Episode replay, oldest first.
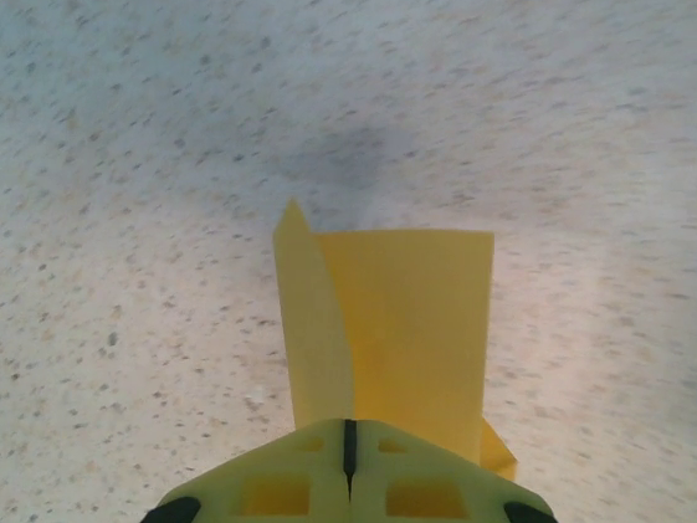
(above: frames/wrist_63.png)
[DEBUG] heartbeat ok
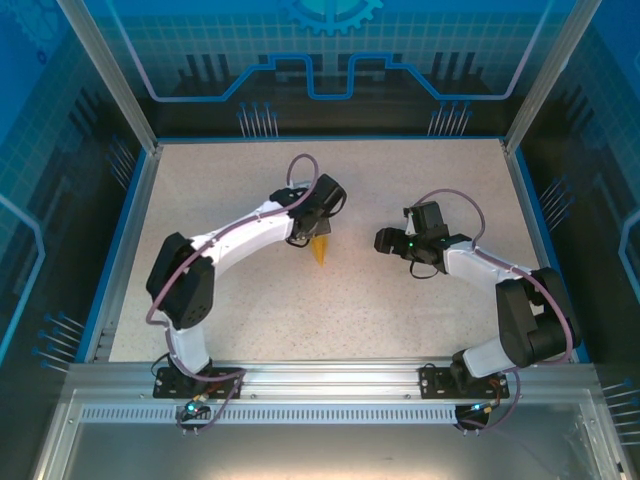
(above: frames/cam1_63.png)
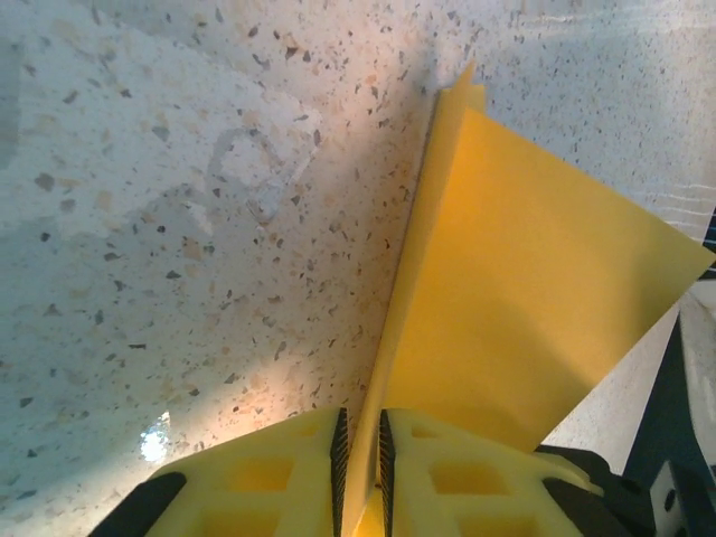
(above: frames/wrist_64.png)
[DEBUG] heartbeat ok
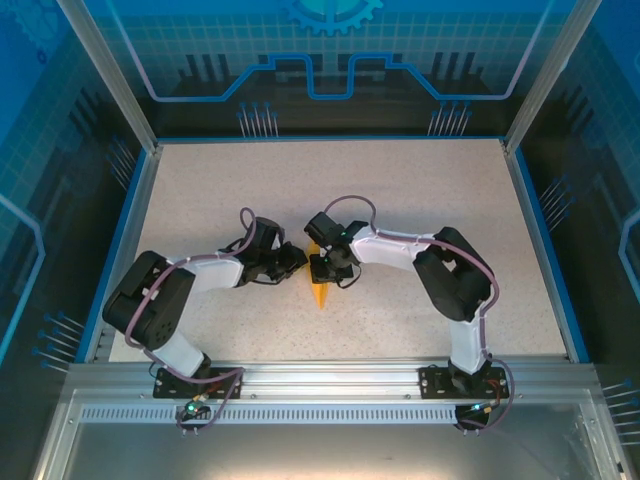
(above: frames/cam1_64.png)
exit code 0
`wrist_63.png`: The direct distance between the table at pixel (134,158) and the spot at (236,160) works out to 1.7 inches.
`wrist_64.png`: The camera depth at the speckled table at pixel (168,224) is 3.2 inches.
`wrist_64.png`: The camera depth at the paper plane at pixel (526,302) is 4.9 inches.
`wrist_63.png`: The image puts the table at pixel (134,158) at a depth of 8.0 inches.
